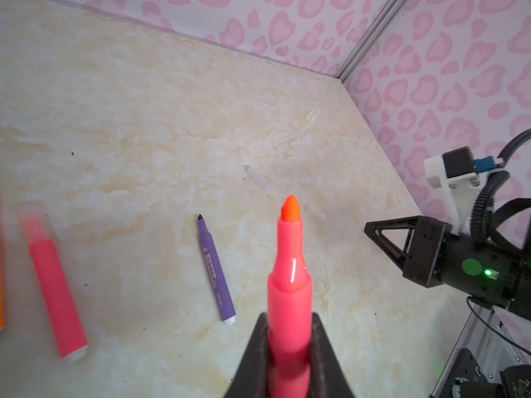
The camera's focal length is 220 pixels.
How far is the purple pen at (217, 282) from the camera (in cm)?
24.2
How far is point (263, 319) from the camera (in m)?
0.08
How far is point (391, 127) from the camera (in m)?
0.70
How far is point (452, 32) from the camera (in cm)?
55.1
